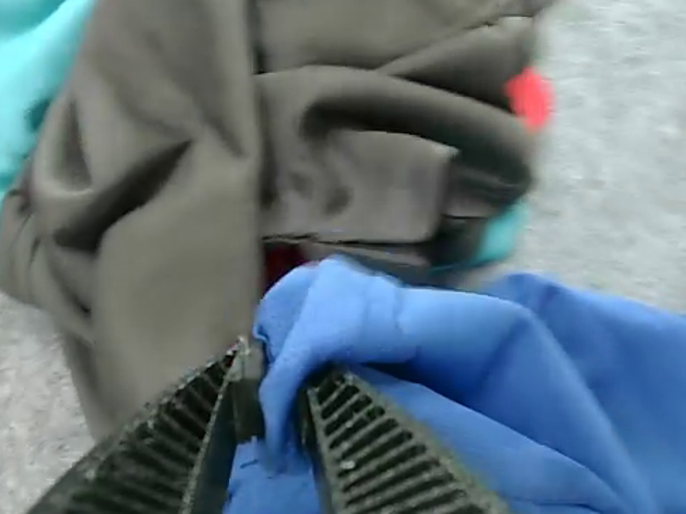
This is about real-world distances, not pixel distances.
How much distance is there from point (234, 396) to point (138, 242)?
0.322 ft

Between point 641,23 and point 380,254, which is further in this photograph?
point 641,23

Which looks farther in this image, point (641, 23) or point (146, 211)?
point (641, 23)

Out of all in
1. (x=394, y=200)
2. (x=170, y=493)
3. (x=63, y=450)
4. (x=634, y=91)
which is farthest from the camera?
(x=634, y=91)

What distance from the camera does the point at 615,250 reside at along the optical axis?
0.270m

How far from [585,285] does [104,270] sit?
185 mm

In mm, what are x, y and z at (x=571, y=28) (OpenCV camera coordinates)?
(100, -100, 287)

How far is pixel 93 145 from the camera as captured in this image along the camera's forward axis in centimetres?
19.7

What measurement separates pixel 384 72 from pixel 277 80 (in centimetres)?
3.3

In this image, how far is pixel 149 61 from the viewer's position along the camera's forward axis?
7.80 inches

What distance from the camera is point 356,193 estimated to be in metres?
0.196

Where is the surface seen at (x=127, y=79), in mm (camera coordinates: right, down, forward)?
(-68, -56, 199)

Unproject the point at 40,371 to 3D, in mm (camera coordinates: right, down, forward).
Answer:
(-109, 41, 227)

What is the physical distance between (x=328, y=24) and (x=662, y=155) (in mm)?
165

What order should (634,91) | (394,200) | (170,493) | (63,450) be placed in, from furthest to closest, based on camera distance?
(634,91) > (63,450) > (394,200) > (170,493)

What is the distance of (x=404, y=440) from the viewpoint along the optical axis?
10.0cm

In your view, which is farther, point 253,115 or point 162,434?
point 253,115

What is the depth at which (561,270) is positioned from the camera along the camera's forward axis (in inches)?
10.41

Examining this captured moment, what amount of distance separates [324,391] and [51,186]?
13.3cm

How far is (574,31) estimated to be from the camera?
28.7 centimetres

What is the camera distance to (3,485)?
0.718 feet

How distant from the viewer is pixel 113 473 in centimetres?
8.7

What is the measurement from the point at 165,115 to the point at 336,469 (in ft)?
0.462
